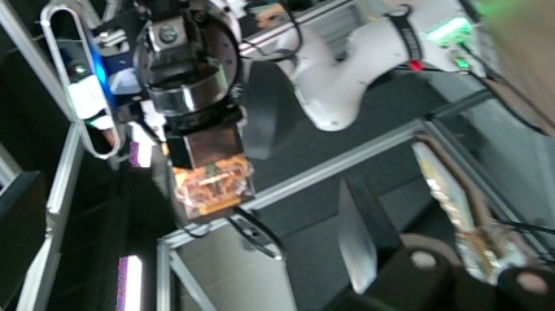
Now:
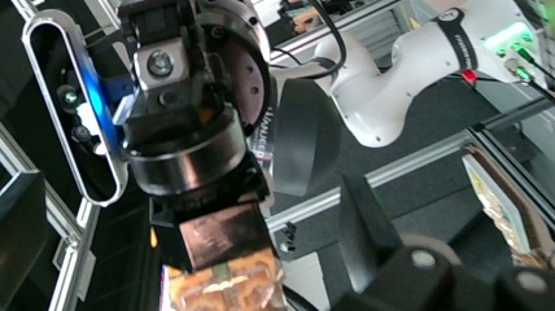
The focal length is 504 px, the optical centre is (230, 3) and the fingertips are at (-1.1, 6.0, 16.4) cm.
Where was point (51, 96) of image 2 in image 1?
[65, 68]
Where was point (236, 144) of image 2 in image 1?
[220, 86]
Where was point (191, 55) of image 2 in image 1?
[187, 28]
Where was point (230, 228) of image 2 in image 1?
[217, 139]
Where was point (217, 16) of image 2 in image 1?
[198, 4]
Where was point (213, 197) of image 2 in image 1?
[206, 118]
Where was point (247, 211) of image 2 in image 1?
[228, 130]
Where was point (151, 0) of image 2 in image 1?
out of view
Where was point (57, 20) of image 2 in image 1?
[71, 6]
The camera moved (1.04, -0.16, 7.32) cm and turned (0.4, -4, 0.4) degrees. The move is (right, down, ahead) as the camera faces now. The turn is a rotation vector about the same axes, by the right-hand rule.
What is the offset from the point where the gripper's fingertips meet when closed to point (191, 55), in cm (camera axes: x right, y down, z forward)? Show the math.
Same point in image 1: (187, 28)
Lens distortion: small
Corrected for the turn = (187, 28) rotated by (-0.4, 4, -0.4) degrees = (222, 32)
Shift in x = 222 − 191 = 31 px
Pixels from centre = 222 − 230 = -8 px
Depth = (focal length × move right − pixels from centre × move ahead) ÷ shift = (504 × 1.04 − (-8) × 7.32) ÷ 31 = (524.16 − (-58.56)) ÷ 31 = 582.72 ÷ 31 = 18.8 cm
Right of the camera = (x − centre x) × depth ÷ focal length = (191 − 230) × 18.8 ÷ 504 = -1.5 cm
Down from the camera = (y − centre y) × depth ÷ focal length = (55 − 3) × 18.8 ÷ 504 = 1.9 cm
Offset = (right, down, depth) − fingertips = (-1.5, 1.9, 18.8) − (-1.1, 6.0, 16.4) = (-0.4, -4.1, 2.4) cm
If I closed now, would that point be between the fingertips? no
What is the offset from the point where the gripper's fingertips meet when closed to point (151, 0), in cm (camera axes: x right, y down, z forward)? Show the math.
Same point in image 1: out of view, so can't triangulate
Depth ≈ 18.5 cm
Right of the camera = (x − centre x) × depth ÷ focal length = (151 − 230) × 18.5 ÷ 504 = -2.9 cm
Down from the camera = (y − centre y) × depth ÷ focal length = (0 − 3) × 18.5 ÷ 504 = -0.1 cm
Offset = (right, down, depth) − fingertips = (-2.9, -0.1, 18.5) − (-1.1, 6.0, 16.4) = (-1.8, -6.1, 2.1) cm
If I closed now, would that point be between the fingertips? no
